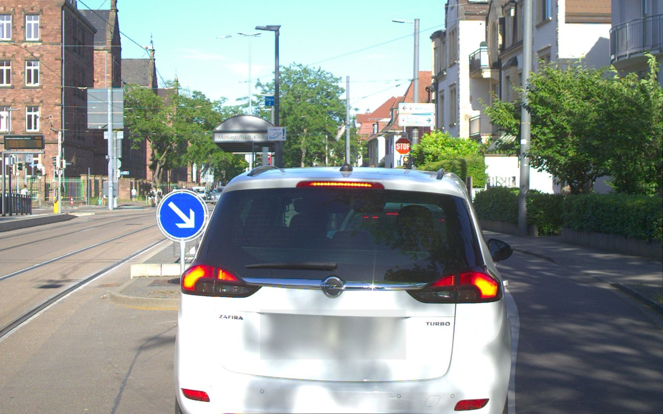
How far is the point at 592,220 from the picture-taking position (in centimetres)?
2900

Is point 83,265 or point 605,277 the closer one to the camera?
point 605,277

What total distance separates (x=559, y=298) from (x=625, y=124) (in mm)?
12982

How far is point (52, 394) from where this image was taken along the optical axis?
864 centimetres

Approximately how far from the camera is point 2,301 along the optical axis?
15649 mm

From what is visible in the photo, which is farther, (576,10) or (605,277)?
(576,10)

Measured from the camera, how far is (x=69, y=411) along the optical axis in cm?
802

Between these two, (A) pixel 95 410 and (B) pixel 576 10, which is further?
(B) pixel 576 10

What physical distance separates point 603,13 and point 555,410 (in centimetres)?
4323

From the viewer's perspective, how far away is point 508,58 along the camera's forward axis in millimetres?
63967

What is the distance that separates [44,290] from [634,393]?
407 inches

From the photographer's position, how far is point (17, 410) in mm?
8127

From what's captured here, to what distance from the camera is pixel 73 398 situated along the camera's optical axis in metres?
8.52

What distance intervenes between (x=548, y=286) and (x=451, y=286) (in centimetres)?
1333

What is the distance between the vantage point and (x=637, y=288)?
1781 centimetres

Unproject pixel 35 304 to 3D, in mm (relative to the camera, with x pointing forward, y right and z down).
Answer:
(15332, -3813, 1303)

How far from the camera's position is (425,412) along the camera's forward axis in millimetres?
5697

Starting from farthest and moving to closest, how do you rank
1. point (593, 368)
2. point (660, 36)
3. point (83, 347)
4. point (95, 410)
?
point (660, 36), point (83, 347), point (593, 368), point (95, 410)

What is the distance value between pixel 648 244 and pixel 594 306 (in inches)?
382

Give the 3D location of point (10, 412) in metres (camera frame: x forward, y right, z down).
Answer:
(8.01, -2.16, 1.41)

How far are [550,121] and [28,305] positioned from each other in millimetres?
22632

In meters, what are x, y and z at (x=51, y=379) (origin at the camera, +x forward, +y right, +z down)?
(9.37, -2.20, 1.39)

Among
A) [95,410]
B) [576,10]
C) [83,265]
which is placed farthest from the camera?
[576,10]
